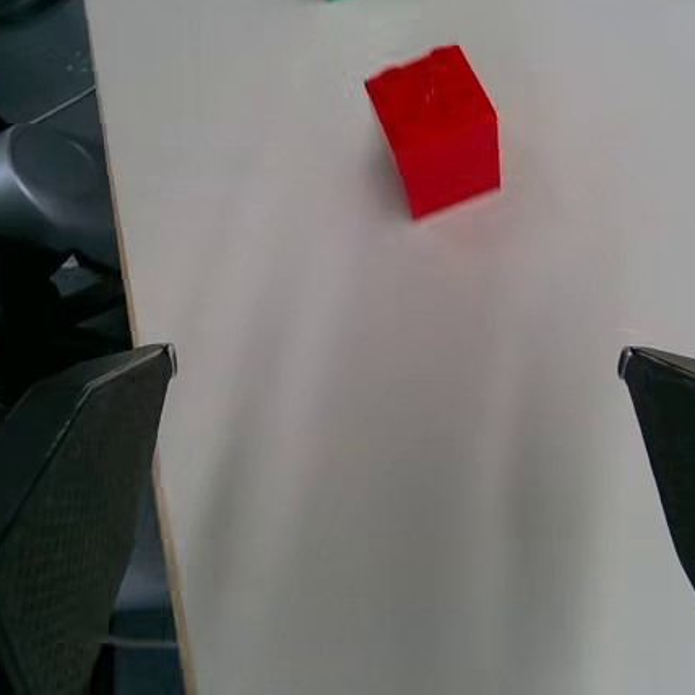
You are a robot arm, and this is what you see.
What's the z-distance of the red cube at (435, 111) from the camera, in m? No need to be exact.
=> About 0.17 m.
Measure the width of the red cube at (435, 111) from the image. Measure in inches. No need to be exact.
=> About 1 in.
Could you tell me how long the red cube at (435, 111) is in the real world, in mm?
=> About 44 mm.
